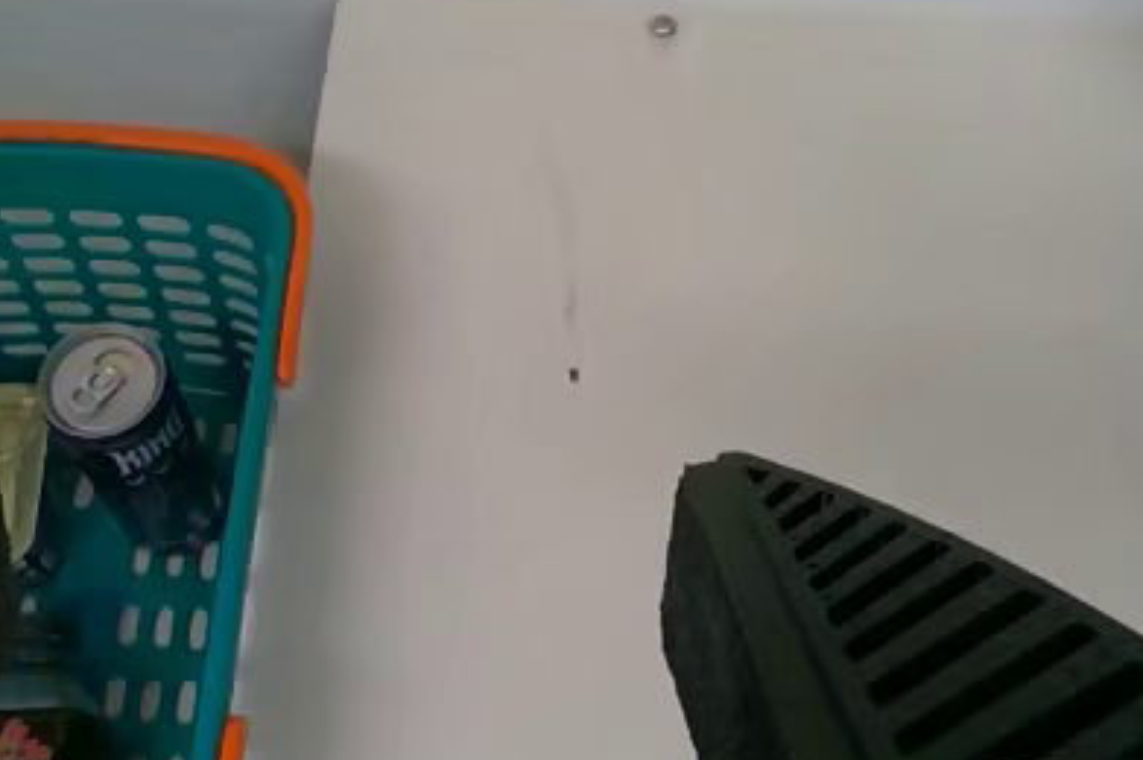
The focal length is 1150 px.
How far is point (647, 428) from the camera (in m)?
0.482
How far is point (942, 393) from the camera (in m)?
0.485
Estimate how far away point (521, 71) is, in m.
0.573
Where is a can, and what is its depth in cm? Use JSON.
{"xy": [118, 416], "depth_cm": 47.8}
